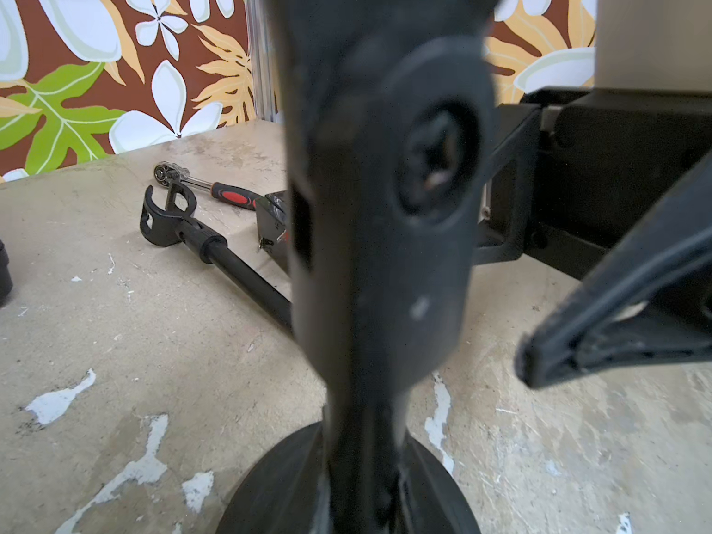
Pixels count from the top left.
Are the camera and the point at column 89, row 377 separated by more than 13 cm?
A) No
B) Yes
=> B
